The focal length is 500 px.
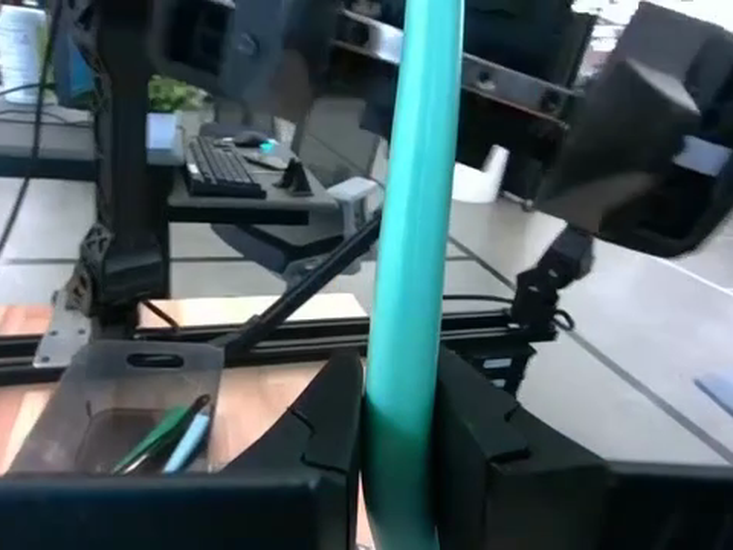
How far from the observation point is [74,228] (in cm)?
288.8

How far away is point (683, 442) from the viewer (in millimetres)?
2005

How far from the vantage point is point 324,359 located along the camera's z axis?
660mm

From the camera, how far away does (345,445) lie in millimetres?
64

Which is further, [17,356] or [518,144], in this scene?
[17,356]

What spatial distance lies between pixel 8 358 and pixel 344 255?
406 mm

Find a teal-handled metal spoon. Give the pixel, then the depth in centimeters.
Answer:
[413, 243], 7.8 centimeters

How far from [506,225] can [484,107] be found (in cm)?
426.9

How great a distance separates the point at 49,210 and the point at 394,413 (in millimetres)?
3675

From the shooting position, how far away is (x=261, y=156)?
130.2 cm

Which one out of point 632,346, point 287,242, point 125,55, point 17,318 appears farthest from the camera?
point 632,346

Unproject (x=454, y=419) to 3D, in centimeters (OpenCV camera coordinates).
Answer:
(1.3, 2.1, 7.3)

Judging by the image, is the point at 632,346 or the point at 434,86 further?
the point at 632,346

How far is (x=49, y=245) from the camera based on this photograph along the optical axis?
8.694ft

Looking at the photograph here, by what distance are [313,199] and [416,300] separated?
3.461ft

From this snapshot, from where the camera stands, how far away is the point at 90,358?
1.604 feet

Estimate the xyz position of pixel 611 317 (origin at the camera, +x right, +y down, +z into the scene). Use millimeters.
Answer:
(1429, 247, 2969)

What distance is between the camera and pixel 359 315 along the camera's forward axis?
76.5 centimetres
